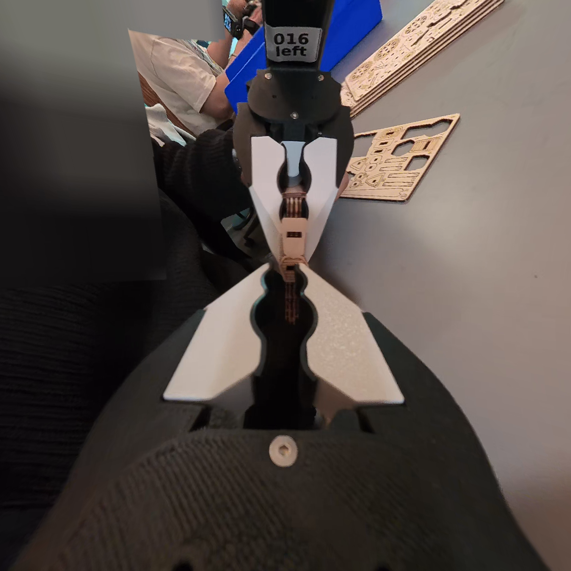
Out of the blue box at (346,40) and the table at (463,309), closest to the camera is the table.
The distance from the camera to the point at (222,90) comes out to 0.905 m.
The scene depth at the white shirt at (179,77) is 0.870 m.
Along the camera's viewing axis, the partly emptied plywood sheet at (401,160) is 0.222 m out.
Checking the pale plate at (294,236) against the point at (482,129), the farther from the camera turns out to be the point at (482,129).
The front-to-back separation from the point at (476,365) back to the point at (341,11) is 0.252 m.
